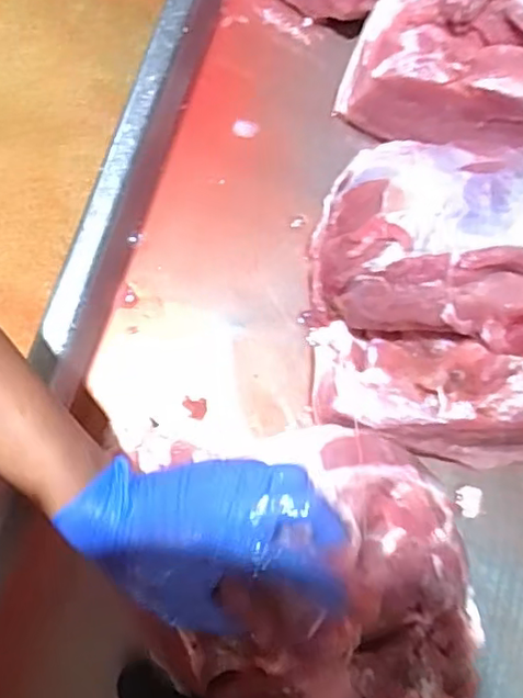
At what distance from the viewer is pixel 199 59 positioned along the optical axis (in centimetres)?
58.6

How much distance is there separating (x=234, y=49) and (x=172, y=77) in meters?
0.067

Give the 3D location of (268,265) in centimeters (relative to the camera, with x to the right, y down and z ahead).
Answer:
(0.1, -6.7, 56.6)

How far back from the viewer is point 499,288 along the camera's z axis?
0.457m

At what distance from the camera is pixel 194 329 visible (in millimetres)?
545

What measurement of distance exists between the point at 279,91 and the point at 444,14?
5.34 inches

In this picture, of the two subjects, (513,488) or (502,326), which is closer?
(502,326)

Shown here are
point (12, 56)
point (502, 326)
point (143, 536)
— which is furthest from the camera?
point (12, 56)

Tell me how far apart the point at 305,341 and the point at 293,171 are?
148 millimetres

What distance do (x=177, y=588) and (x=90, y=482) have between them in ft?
0.252

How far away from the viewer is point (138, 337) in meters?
0.537

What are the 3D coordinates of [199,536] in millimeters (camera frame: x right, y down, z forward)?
(-35, 100, 353)

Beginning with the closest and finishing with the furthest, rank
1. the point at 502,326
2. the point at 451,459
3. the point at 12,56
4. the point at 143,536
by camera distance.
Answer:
the point at 143,536 → the point at 502,326 → the point at 451,459 → the point at 12,56

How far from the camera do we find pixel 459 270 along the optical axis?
1.480 ft

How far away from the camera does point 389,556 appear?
1.497ft

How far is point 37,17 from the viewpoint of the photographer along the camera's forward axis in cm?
148.1

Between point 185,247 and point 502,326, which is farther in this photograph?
point 185,247

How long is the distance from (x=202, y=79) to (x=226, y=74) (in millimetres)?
23

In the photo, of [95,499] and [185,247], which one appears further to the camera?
[185,247]

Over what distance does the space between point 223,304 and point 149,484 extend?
0.208 m

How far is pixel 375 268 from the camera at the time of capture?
46.5 cm

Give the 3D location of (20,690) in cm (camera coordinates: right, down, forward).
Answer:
(-18.3, 25.8, 47.5)

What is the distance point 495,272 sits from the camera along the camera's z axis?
45.9cm
